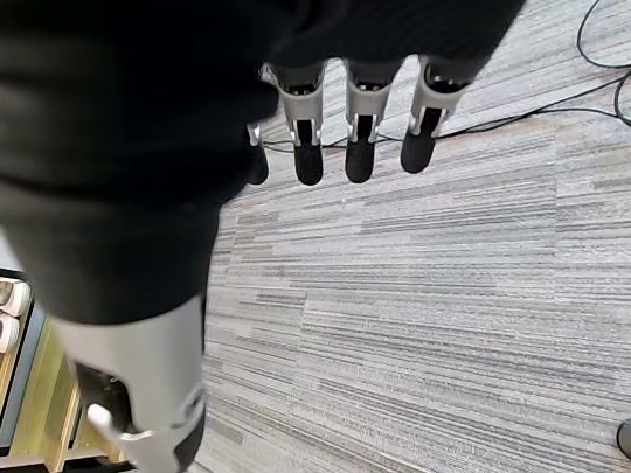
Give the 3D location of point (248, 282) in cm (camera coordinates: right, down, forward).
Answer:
(-18.8, 12.7, 100.6)

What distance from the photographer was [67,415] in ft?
3.003

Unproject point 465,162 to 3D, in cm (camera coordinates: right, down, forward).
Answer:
(27.4, -13.4, 70.7)

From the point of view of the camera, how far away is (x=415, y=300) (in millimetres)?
689

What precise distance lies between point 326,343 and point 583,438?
0.438 meters

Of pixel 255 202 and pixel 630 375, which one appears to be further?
pixel 255 202

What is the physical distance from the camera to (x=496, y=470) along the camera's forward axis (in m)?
0.534

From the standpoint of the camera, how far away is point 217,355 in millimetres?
1000

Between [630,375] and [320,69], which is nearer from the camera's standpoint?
[320,69]

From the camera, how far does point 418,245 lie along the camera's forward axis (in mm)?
717

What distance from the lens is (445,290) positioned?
0.659 m

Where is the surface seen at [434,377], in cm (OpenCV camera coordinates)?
(19.9, 23.9, 62.7)

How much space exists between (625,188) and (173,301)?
668 millimetres

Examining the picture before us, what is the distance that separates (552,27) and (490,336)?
0.544 meters

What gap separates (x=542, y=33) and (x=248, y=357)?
0.908 metres

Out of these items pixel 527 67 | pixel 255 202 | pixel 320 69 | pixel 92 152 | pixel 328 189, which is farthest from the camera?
pixel 255 202

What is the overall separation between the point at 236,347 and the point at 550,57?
0.904 metres

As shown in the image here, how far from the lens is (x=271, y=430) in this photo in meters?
0.810

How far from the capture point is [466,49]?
0.074 meters

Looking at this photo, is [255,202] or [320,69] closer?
[320,69]

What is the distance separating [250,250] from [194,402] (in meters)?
0.969

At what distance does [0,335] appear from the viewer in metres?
0.857

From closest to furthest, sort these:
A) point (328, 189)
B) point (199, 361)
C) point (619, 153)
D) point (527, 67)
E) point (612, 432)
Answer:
point (199, 361) < point (612, 432) < point (619, 153) < point (527, 67) < point (328, 189)
